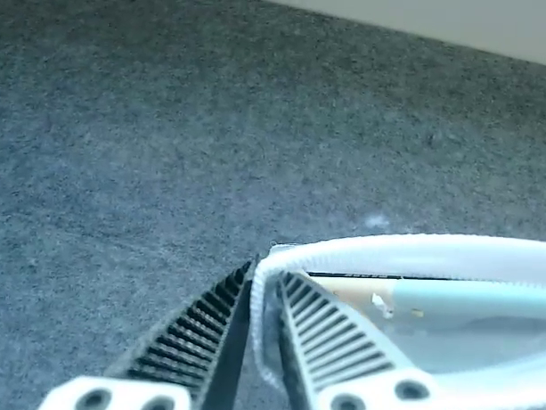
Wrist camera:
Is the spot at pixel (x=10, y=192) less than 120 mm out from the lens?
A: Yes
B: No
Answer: B
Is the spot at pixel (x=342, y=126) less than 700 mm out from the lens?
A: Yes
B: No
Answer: A
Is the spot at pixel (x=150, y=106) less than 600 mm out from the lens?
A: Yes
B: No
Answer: A
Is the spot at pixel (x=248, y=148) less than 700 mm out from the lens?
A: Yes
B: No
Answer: A
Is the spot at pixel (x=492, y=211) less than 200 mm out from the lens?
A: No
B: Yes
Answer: A
